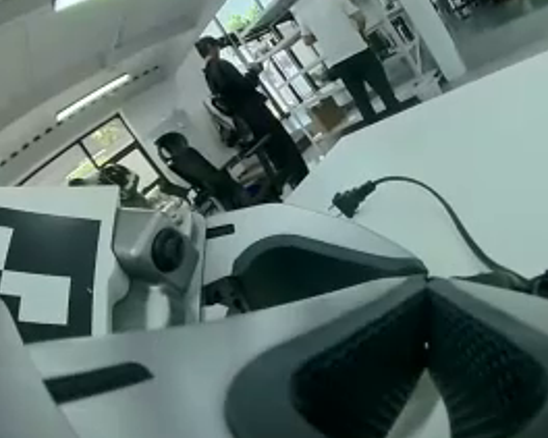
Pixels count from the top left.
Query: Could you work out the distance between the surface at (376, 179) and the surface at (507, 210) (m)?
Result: 0.197
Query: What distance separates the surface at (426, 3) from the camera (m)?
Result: 2.524
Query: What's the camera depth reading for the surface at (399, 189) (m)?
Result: 0.292
